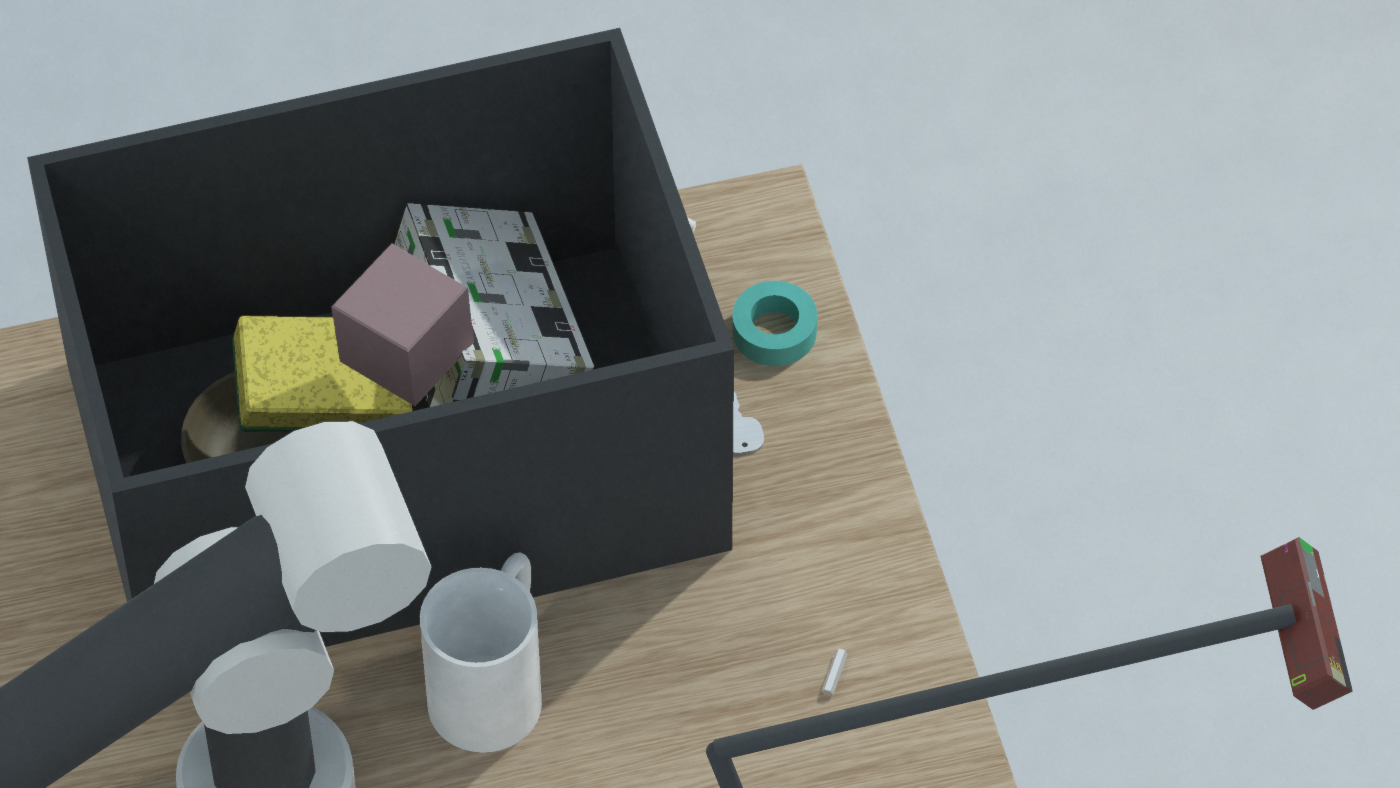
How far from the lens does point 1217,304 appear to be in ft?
13.132

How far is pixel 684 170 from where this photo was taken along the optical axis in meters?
4.088

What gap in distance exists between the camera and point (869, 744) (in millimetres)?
2859

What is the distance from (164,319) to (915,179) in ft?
3.987

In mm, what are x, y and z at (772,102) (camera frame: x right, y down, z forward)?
(65, -262, 4132)

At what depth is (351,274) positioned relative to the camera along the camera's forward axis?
9.907 feet

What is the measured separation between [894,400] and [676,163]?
318mm

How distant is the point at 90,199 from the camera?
2.883 metres

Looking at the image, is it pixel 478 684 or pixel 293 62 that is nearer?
pixel 478 684

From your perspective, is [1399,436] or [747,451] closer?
[747,451]

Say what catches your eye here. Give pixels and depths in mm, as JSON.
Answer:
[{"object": "key", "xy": [746, 433], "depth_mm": 2990}]

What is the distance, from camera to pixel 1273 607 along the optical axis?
2.481 metres

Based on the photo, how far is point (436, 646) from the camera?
2850mm

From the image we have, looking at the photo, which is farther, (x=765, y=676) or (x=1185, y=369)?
(x=1185, y=369)

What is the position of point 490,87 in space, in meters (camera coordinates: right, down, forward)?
(-0.132, -0.193, 2.904)

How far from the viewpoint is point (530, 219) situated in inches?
117.82

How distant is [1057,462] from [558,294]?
1.056m

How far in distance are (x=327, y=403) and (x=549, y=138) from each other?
0.758 ft
